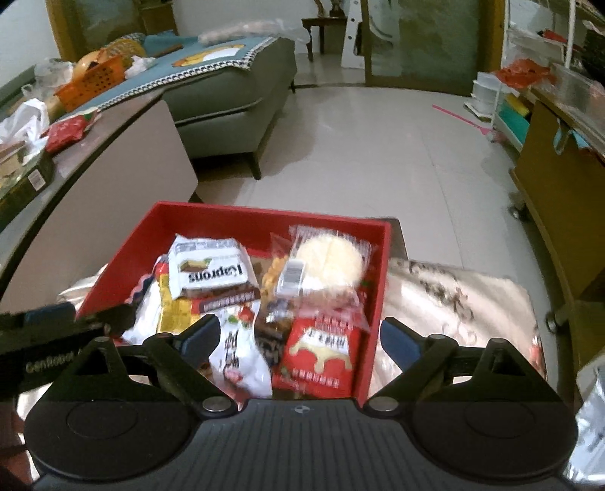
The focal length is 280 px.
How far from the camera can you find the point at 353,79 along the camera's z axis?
149.3cm

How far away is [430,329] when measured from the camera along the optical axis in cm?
25.0

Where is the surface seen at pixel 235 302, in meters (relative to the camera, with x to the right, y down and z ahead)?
(-0.056, 0.039, 0.231)

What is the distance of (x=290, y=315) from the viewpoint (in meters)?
0.21

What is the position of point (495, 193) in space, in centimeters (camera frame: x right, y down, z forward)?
(61.8, -19.8, 73.3)

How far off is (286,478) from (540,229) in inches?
28.76

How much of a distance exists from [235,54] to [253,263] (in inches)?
23.26

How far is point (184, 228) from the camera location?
33.8cm

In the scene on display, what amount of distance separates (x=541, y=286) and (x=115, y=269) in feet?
2.79

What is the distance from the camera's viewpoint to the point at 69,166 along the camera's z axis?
13.24 inches

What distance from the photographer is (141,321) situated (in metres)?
0.24

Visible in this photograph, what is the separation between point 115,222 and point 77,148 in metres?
0.18

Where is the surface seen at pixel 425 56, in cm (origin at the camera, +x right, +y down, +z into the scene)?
(71.0, -114.6, 120.4)

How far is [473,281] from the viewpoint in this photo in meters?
0.28

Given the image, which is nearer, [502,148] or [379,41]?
[502,148]

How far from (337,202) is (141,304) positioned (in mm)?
624

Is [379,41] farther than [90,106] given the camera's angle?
Yes

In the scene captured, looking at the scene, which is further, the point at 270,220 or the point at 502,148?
the point at 502,148

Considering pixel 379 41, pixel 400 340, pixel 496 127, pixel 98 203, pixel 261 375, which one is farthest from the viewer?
pixel 379 41

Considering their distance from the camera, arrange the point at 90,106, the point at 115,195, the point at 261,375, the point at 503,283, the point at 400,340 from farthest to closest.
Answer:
1. the point at 90,106
2. the point at 115,195
3. the point at 503,283
4. the point at 261,375
5. the point at 400,340

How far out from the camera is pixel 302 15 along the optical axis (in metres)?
1.93

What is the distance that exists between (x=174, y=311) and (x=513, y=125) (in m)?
1.10

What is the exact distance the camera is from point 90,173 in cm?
36.1
